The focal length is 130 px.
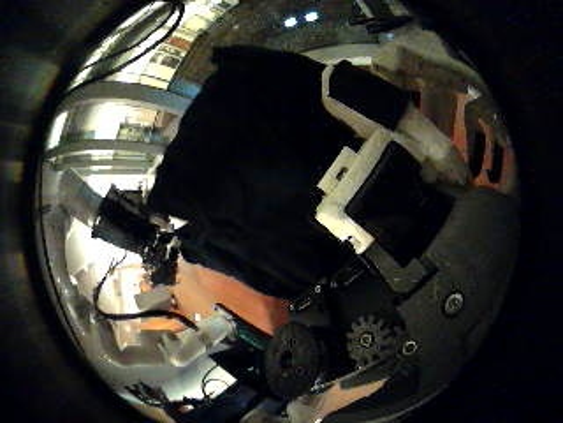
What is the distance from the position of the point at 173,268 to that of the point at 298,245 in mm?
320

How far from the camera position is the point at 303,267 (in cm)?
17.6

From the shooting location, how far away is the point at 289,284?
19.1 cm

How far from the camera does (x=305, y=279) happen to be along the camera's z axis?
0.176 metres

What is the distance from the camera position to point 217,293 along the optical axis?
37.5 centimetres

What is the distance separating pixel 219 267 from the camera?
274 millimetres

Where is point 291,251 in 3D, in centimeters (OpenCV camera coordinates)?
(2.0, 6.1, 18.3)

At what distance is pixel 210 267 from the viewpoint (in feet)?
1.009

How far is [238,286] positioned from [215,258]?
0.357ft

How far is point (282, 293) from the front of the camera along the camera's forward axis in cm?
20.2

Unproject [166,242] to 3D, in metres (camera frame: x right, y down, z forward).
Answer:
(-0.272, 0.084, 0.259)

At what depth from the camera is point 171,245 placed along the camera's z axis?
0.863 ft
